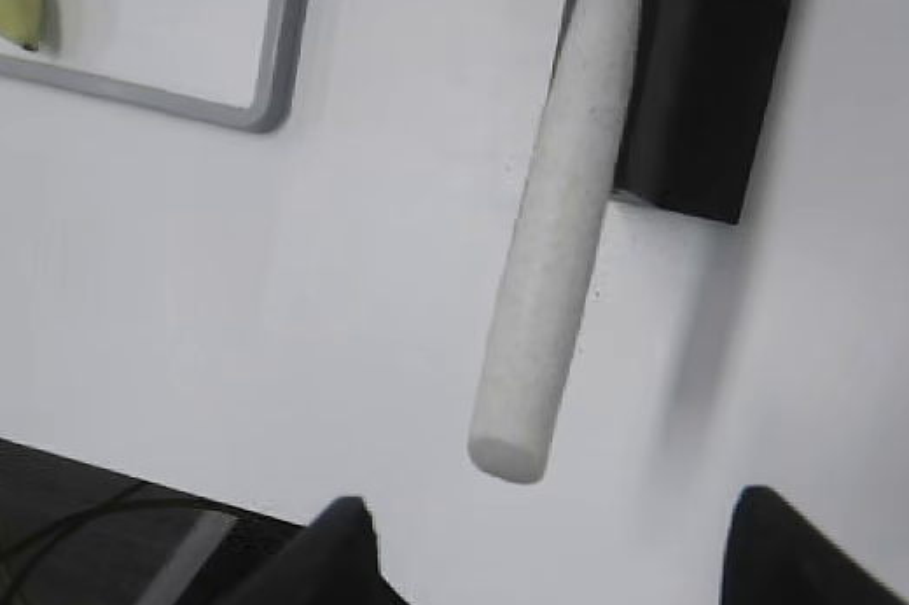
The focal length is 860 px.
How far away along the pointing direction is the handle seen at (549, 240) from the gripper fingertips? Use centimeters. 7.5 centimeters
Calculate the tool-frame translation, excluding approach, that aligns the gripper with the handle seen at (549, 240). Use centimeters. right: 0.1 centimeters and up: 2.6 centimeters
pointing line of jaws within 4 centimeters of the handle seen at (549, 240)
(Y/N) Y
